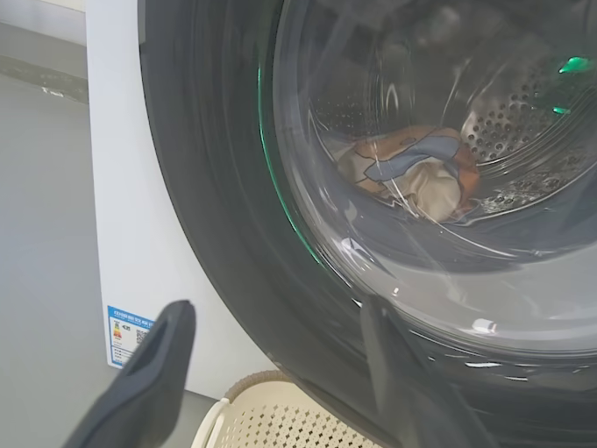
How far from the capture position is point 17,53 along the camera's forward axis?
0.975 metres

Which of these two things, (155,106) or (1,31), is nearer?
(155,106)

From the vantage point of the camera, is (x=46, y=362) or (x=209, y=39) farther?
(x=46, y=362)

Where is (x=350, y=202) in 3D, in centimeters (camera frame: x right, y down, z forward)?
(4.7, -1.8, 38.3)

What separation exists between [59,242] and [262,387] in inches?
17.58

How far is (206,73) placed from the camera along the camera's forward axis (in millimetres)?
280

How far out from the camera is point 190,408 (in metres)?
0.512

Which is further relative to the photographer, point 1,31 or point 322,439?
point 1,31

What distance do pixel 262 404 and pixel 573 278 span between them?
0.316 metres

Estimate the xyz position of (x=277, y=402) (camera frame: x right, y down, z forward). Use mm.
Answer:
(-21, 189, 444)

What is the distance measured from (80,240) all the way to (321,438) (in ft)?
1.582

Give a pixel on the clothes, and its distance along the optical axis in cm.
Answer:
[409, 167], 40.3 cm

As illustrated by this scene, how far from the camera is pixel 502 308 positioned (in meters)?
0.376

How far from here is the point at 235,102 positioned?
295 millimetres

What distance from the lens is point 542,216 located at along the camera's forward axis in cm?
37.2

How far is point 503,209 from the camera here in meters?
0.397

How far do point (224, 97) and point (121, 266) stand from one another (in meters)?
0.223

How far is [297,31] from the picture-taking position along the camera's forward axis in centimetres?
29.1
